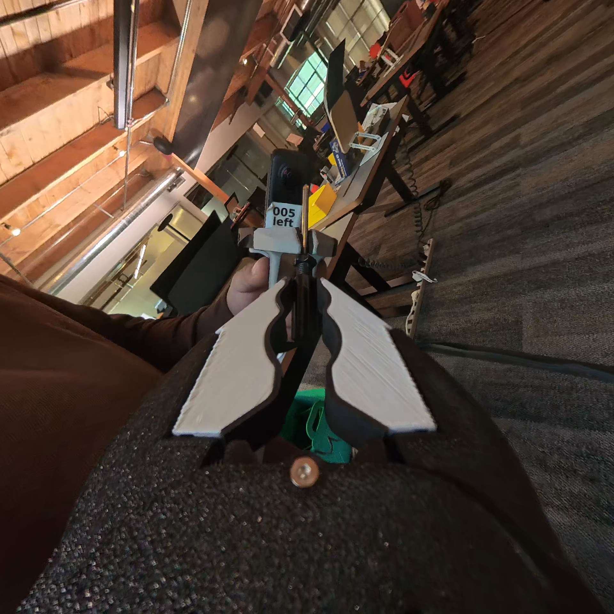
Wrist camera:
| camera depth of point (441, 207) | 1.97 m. |
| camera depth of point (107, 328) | 0.36 m. |
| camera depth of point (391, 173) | 2.19 m. |
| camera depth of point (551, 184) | 1.35 m. |
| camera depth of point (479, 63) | 3.17 m. |
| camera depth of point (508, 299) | 1.16 m. |
